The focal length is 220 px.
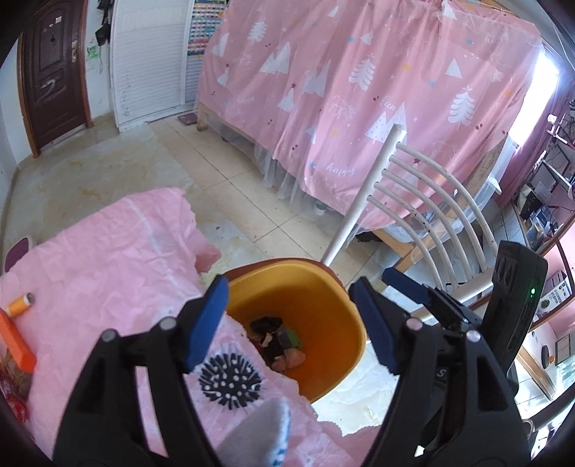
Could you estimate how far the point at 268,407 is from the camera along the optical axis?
0.421 ft

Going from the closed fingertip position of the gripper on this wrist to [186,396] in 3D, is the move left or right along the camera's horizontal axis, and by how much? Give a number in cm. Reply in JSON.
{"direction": "left", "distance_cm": 3.0}

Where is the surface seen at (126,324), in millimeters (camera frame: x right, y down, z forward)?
(-141, 84, 137)

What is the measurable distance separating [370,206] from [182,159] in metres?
1.33

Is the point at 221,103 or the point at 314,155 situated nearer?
the point at 314,155

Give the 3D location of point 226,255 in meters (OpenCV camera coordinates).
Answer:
(-0.317, 0.143, 1.063)

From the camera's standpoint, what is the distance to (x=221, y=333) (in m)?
0.17

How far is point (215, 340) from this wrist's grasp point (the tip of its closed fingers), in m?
0.09

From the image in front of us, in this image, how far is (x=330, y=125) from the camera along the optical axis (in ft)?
3.33

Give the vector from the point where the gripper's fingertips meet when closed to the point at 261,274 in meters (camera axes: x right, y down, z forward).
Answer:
(-0.046, 0.040, 0.213)

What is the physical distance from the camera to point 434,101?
70.7cm

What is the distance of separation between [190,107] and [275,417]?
260.8 centimetres

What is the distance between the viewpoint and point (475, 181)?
0.62m

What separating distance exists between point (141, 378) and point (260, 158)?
1371mm

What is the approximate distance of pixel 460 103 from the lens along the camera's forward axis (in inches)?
24.61

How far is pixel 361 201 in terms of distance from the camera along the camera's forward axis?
0.49 m

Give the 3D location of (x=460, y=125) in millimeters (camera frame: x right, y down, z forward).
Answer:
(723, -435, 663)

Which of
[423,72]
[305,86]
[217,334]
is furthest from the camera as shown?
[305,86]

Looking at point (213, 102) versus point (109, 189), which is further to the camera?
point (213, 102)

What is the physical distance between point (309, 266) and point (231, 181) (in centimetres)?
118.7

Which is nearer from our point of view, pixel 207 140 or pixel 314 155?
pixel 314 155

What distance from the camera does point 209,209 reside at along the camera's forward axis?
122.0 cm

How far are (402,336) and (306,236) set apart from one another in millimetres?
1193

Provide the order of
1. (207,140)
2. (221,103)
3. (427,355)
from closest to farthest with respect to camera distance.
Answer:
(427,355), (221,103), (207,140)

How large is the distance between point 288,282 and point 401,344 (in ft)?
1.09

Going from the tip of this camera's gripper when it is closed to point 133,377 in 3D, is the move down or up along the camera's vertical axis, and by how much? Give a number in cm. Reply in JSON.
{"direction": "down", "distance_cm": 2.3}

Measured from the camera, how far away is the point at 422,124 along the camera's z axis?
31.12 inches
